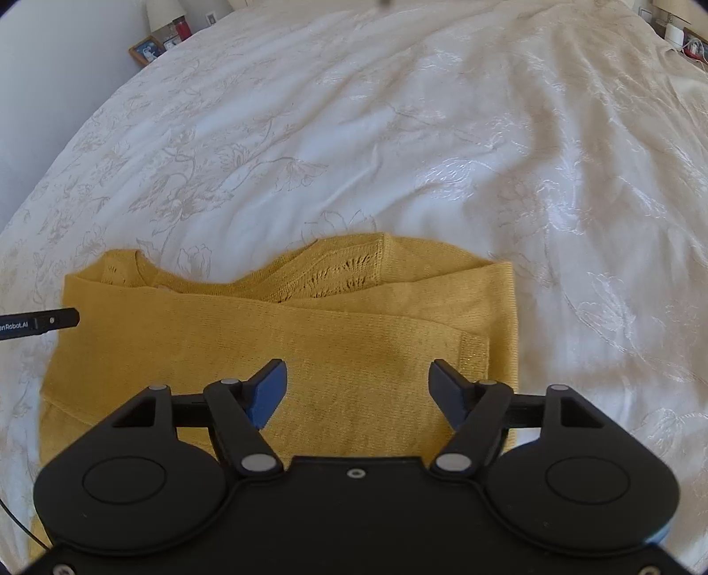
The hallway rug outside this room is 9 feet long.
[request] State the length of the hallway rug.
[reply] 9 feet.
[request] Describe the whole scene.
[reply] A folded mustard-yellow knitted garment lies on a wrinkled, shiny white cover with a floral pattern. A black two-jawed gripper reaches in from the bottom edge. Parts of lamps and a few small items can be seen in the background at the top corners.
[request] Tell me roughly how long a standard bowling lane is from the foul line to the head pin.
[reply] It is 60 feet, or about 18.3 metres, from the foul line to the head pin.
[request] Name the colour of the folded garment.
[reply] Mustard yellow.
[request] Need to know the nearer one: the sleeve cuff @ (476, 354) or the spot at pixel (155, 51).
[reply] The sleeve cuff @ (476, 354), by the look of it.
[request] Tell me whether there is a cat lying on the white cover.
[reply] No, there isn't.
